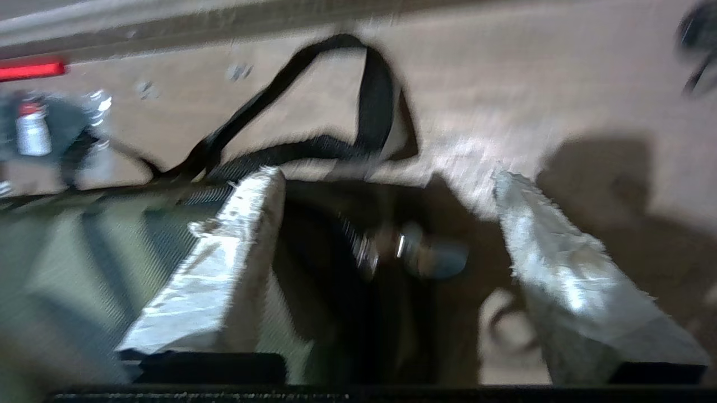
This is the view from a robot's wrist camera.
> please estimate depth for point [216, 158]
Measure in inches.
13.6 in.
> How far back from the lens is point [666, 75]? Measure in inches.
Somewhere near 8.6 in.
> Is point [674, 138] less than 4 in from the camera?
No
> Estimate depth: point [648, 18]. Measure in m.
Maybe 0.220 m.
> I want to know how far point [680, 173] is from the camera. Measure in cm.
22.0 cm, roughly.
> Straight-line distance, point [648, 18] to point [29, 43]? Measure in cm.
It comes to 58.9 cm.
